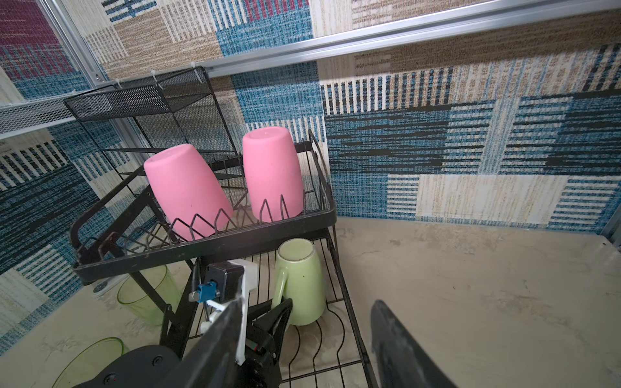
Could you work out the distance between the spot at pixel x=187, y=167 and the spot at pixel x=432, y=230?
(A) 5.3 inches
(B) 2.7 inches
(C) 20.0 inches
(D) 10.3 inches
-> C
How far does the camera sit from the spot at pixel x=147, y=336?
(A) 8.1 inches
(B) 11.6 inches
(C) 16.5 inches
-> C
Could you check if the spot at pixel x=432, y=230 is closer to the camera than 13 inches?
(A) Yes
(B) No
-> B
